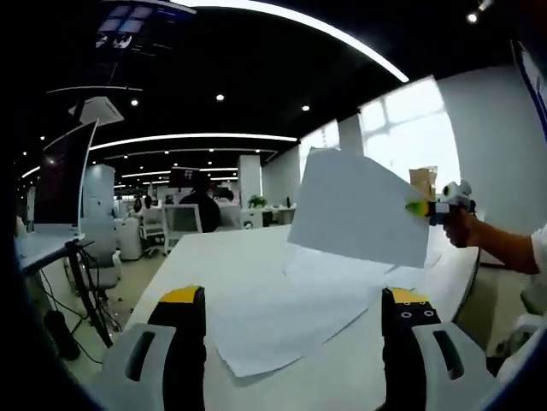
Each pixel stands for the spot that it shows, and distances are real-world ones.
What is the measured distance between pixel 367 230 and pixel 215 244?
0.66m

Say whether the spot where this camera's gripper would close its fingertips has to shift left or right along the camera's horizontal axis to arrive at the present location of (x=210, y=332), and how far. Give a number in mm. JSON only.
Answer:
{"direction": "left", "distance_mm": 113}

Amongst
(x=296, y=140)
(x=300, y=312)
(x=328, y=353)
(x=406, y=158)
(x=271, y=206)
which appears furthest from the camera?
(x=296, y=140)

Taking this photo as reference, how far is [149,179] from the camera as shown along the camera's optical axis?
4459 millimetres

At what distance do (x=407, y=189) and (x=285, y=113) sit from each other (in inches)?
151.71

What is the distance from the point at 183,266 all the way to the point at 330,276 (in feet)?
1.41

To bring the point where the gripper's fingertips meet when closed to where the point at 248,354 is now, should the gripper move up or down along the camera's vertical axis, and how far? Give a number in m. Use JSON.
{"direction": "down", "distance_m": 0.132}

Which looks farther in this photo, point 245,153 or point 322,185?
point 245,153

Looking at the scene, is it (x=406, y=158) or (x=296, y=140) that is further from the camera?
(x=296, y=140)

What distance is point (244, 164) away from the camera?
18.149 ft

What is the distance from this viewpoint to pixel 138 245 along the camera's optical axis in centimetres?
240.2

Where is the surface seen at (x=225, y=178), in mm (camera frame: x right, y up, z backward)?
(-2132, 898, -5604)

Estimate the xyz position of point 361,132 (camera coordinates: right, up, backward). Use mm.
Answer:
(1334, 1384, -3010)

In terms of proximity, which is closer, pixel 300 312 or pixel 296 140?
pixel 300 312

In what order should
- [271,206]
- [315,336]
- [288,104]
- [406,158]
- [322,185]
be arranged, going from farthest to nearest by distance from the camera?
[271,206] → [288,104] → [406,158] → [322,185] → [315,336]

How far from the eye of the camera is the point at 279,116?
3.75 m

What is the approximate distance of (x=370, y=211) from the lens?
330mm

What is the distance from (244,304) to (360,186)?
317 millimetres

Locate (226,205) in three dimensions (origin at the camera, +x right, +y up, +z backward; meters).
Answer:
(-0.905, 0.013, -2.471)

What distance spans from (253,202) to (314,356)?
3847 millimetres

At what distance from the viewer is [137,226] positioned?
244.5 centimetres

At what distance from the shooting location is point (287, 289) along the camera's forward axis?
1.131ft

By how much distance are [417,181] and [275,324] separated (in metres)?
1.82

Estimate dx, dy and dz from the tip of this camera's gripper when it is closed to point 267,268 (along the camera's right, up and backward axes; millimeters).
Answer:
(-61, -120, -345)

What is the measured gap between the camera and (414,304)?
0.07 metres

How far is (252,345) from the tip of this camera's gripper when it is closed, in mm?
150

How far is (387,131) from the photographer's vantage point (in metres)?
2.52
